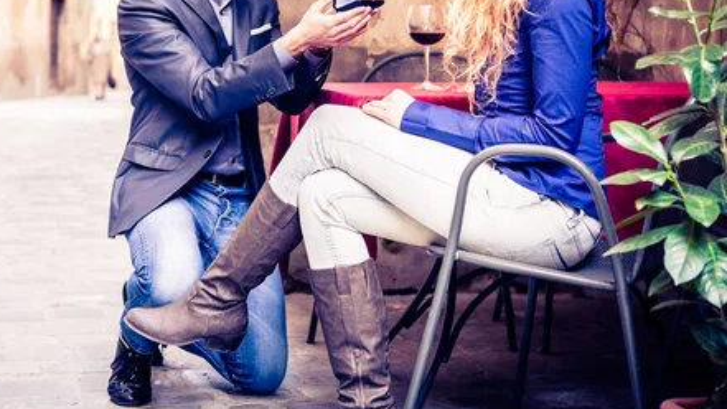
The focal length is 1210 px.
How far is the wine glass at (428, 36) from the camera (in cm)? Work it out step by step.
Opposite edges: (426, 4), (426, 90)
Real size ≈ 24.6 cm
Size in pixels = 90 - 4 = 86 px
Distance from the camera = focal length × real size / size in pixels = 1210 × 24.6 / 86 = 346.1 cm
